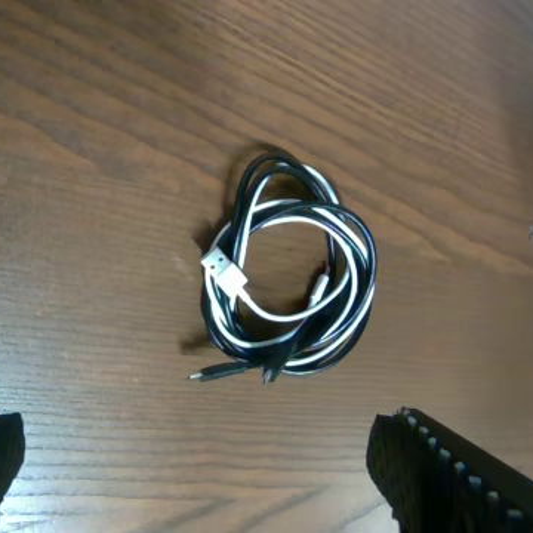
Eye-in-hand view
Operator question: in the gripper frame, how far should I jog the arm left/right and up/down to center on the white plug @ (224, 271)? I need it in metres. 0.013 m to the right, 0.041 m down
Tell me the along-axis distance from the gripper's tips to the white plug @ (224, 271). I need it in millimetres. about 155 mm
